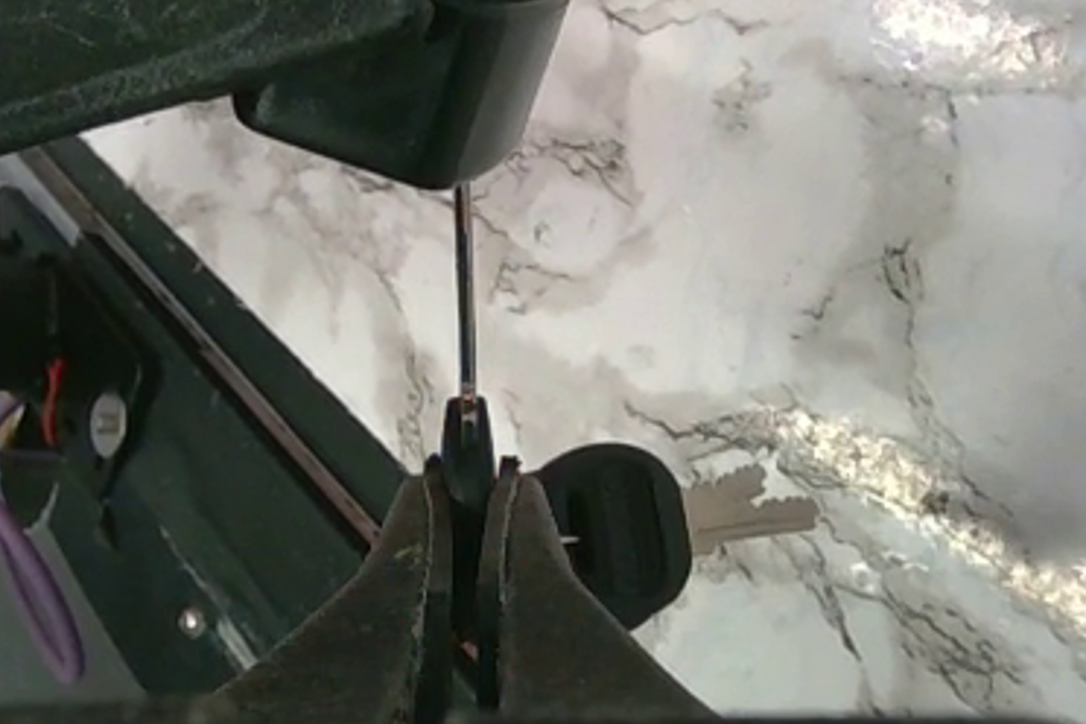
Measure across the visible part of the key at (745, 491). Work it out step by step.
Real size ≈ 1.6 cm
Endpoints: (740, 467), (756, 535)
Size in pixels = √((756 - 740)² + (535 - 467)²) = 70 px
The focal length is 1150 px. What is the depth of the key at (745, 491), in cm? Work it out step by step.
Depth = focal length · real size / size in pixels = 1150 · 1.6 / 70 = 26.3 cm
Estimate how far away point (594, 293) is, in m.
0.305
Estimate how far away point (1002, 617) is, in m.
0.223
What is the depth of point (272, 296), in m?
0.414
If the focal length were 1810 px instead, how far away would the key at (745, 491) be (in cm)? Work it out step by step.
Depth = focal length · real size / size in pixels = 1810 · 1.6 / 70 = 41.4 cm
